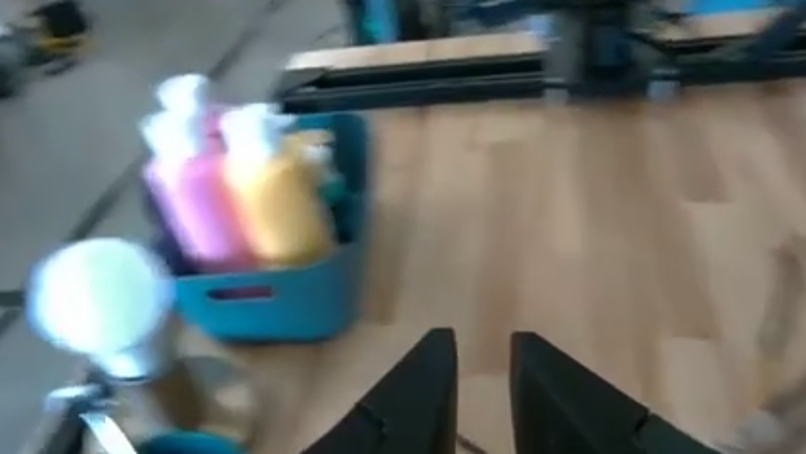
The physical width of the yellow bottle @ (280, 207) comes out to 49mm.
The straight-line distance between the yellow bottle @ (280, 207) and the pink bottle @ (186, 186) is 58mm.
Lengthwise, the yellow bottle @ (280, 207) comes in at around 104mm.
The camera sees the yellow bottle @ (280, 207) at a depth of 377mm.
